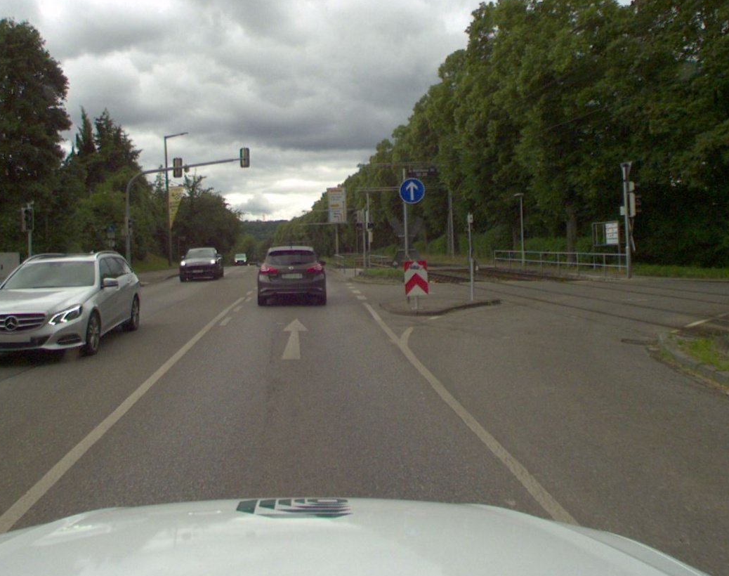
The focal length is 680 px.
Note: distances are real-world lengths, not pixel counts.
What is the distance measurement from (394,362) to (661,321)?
7.05 meters

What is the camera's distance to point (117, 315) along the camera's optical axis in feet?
36.7

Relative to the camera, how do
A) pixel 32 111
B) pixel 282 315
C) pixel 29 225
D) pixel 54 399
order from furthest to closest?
pixel 32 111 > pixel 29 225 > pixel 282 315 > pixel 54 399

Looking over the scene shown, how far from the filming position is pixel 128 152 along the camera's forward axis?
58.2 meters

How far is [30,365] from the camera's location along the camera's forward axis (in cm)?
891

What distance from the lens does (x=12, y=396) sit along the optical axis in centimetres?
692

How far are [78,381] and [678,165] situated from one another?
26887 millimetres

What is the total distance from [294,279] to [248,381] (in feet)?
28.8

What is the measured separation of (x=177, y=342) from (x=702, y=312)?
10.8 metres

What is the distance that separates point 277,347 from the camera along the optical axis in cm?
1005

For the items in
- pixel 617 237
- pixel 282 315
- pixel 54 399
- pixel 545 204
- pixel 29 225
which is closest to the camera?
pixel 54 399

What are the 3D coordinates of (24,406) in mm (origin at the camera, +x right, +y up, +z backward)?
(-3401, -1163, -6485)

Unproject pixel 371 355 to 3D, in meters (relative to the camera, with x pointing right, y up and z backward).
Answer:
(0.02, -0.89, -9.49)

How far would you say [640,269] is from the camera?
30505mm

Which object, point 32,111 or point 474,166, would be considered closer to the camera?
point 32,111

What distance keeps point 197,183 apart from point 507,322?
61.5 m

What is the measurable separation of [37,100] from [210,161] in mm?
8328

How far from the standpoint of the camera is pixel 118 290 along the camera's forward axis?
11306 mm

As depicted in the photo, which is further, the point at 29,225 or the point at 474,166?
the point at 474,166

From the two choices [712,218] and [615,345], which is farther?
[712,218]

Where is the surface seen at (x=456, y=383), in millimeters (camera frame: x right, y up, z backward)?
(943, -1005, -7711)

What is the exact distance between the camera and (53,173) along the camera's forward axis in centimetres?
3115

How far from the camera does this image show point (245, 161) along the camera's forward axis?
1282 inches
